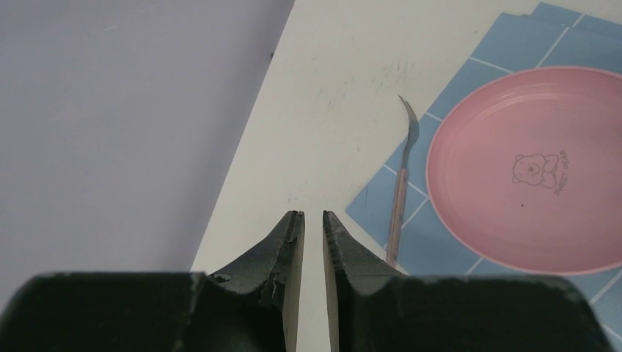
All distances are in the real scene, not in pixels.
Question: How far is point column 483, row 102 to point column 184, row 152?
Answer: About 0.484 meters.

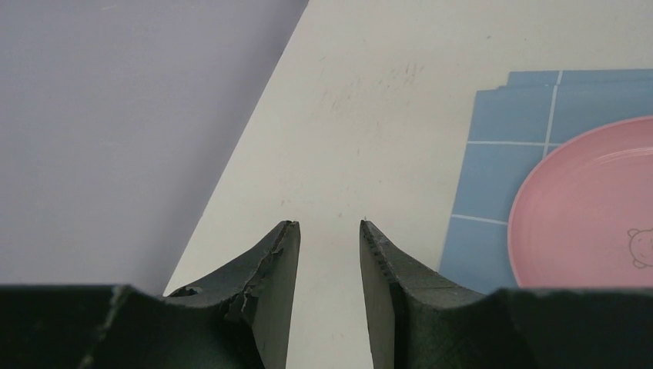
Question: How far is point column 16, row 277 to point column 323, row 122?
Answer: About 0.475 meters.

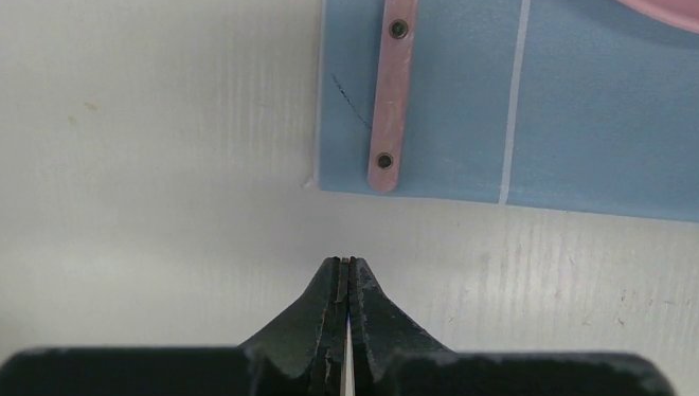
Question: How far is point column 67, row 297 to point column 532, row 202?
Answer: About 0.208 meters.

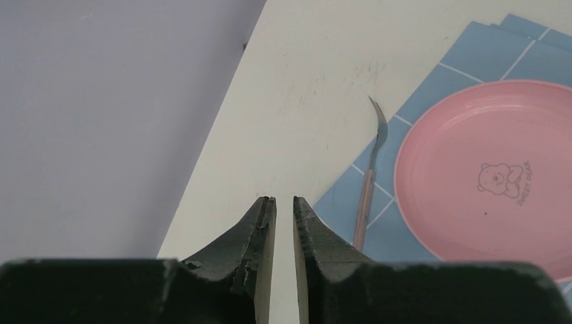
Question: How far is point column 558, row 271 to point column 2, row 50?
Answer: About 0.646 meters.

